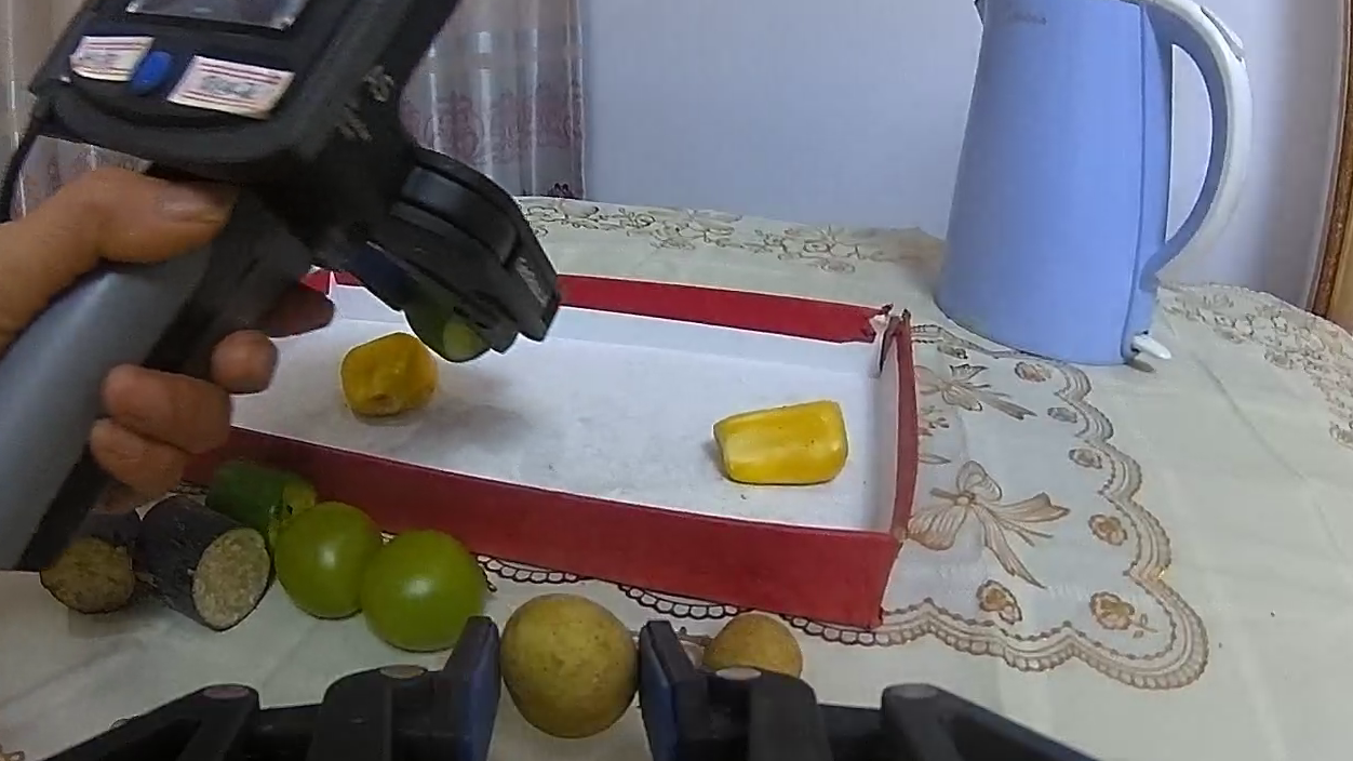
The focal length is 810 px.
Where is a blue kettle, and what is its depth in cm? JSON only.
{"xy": [1069, 167], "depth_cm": 37.9}
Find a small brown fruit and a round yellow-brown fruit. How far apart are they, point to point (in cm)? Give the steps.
Small brown fruit: at (755, 644), depth ≈ 19.9 cm
Round yellow-brown fruit: at (572, 664), depth ≈ 13.2 cm
Offset across the image ≈ 5.0 cm
Depth offset = 19.9 − 13.2 = 6.7 cm
Distance = √(offset across the image² + depth offset²) = √(5.0² + 6.7²) = 8.4 cm
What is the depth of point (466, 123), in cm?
133.0
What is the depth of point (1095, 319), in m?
0.403
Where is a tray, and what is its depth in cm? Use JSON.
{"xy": [680, 556], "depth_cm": 23.6}
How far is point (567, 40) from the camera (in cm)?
136.4
